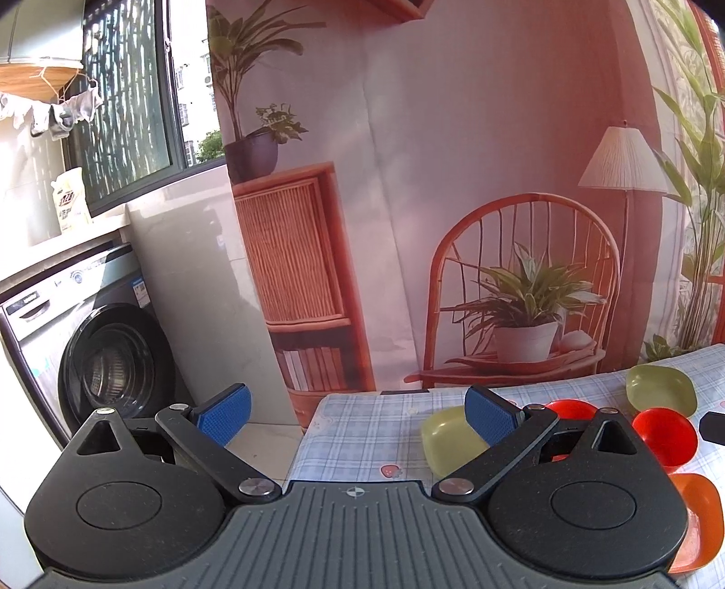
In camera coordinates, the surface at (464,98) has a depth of 42.4cm.
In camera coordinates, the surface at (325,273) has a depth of 57.6cm.
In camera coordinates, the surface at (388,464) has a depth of 41.9cm.
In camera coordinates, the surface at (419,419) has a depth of 49.0cm.
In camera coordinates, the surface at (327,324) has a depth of 61.4cm.
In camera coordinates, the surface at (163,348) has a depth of 103.8cm.
